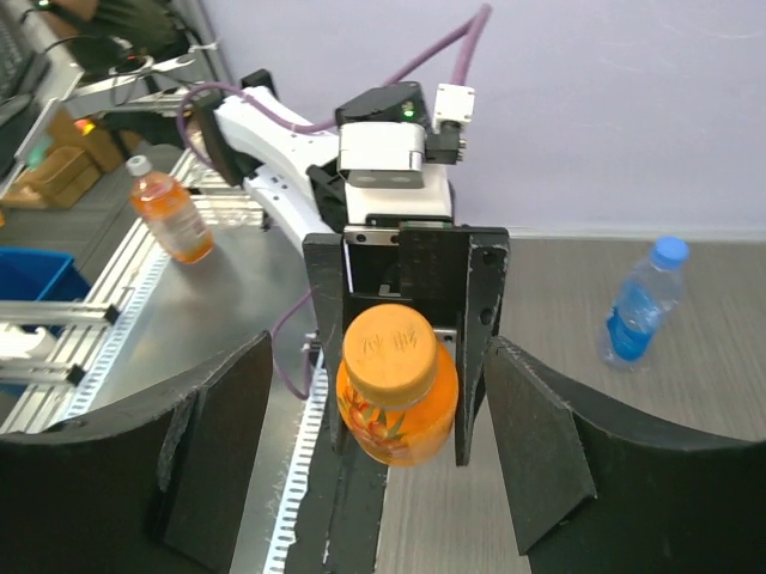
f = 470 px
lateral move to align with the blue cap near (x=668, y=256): right by 295 millimeters
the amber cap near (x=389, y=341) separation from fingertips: 40 millimeters
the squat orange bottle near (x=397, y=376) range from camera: 183 millimeters
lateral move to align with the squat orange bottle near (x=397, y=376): right by 8 millimeters
